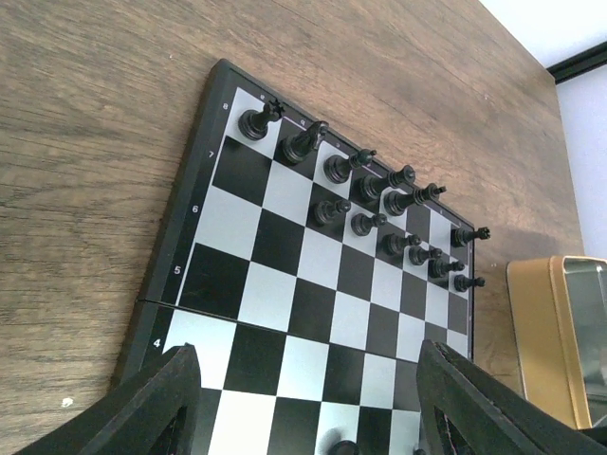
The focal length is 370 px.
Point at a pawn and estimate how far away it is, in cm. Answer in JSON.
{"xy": [361, 223], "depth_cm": 24.9}
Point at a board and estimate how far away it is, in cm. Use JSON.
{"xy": [306, 322], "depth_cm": 21.5}
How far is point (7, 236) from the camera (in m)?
0.149
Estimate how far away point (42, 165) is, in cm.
16.2
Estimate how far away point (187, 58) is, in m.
0.217
